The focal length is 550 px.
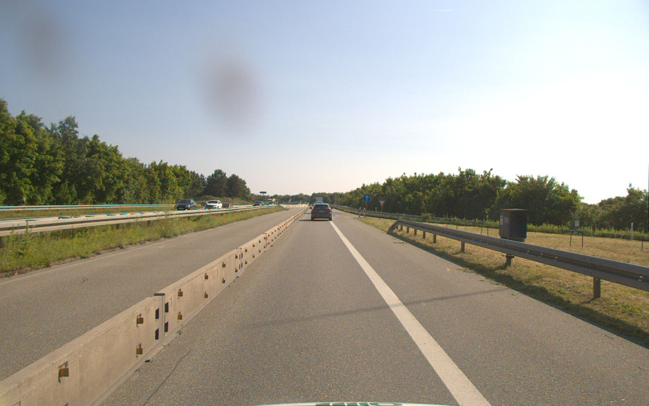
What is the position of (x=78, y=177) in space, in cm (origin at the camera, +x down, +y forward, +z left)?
(-228, 5929, 2725)

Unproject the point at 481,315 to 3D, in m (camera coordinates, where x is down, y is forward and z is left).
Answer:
(1.53, 7.59, -2.11)

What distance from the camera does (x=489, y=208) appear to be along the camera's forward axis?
2476 inches

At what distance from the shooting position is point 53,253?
13290mm

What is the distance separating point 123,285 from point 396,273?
5.64 meters

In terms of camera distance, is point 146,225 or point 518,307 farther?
point 146,225

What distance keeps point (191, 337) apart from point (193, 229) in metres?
22.6

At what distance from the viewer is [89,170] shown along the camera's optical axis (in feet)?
198

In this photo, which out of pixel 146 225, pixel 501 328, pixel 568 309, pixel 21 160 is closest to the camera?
pixel 501 328

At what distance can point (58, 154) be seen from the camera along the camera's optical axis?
5166 cm

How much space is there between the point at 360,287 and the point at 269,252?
7168mm

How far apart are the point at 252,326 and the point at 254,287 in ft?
10.6

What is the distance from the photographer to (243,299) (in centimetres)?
849

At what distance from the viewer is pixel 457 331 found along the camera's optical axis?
6.66 m

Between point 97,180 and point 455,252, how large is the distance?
53.1 m

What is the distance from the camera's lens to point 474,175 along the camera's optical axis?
67.3 meters

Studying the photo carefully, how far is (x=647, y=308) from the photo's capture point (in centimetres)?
763

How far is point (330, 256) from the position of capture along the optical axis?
51.4ft

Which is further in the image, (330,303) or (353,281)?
(353,281)

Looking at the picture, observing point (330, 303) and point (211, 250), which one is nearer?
point (330, 303)

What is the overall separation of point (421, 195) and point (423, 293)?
65282 mm

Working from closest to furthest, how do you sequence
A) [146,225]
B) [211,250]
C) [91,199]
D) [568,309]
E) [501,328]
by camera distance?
[501,328], [568,309], [211,250], [146,225], [91,199]

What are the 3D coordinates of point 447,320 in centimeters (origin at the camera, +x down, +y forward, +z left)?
(151, 716, -154)
